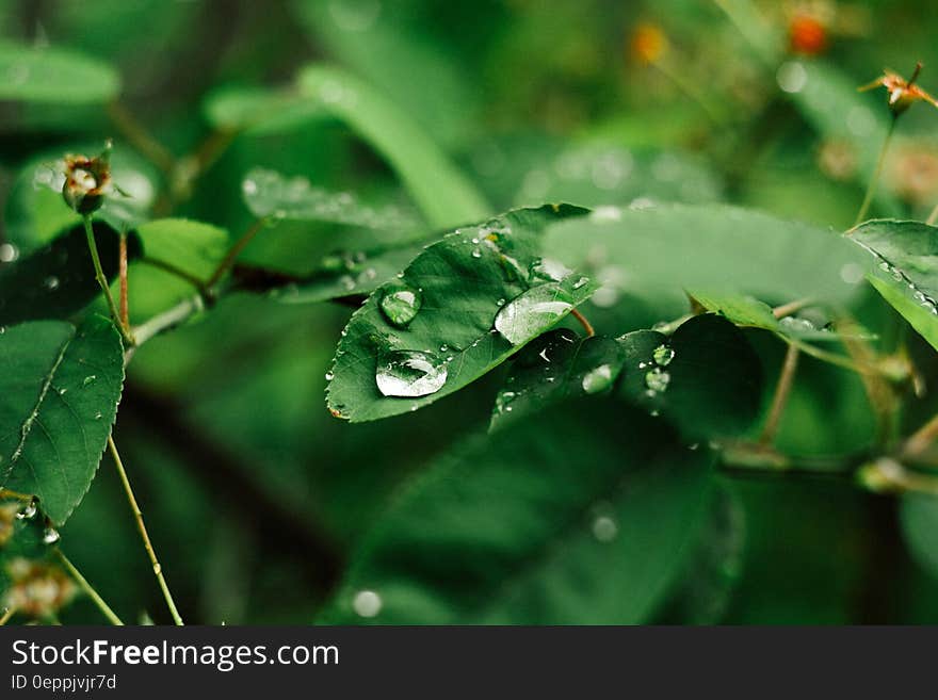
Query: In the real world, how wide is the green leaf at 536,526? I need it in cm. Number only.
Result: 2.1
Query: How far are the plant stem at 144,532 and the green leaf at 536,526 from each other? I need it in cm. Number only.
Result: 3.9
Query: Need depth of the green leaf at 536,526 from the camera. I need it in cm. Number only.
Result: 12.8
